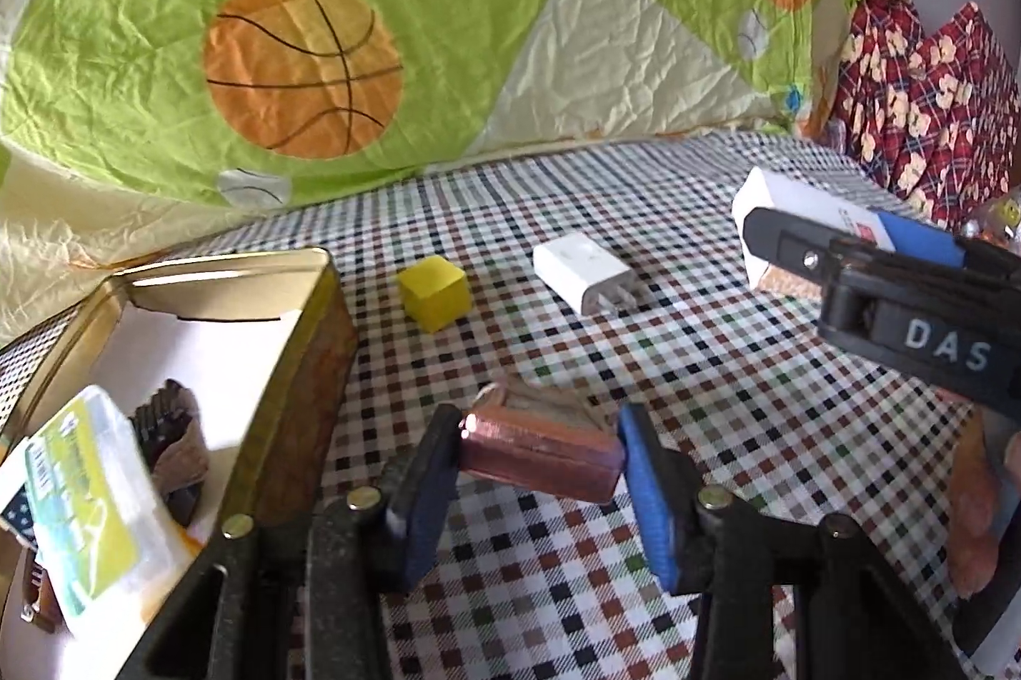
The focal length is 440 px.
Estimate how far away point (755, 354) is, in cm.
20.6
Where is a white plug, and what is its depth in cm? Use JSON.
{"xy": [589, 278], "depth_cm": 22.4}
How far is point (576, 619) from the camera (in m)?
0.114
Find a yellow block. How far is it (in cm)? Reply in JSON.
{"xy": [435, 288], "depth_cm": 21.5}
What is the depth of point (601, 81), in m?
0.377
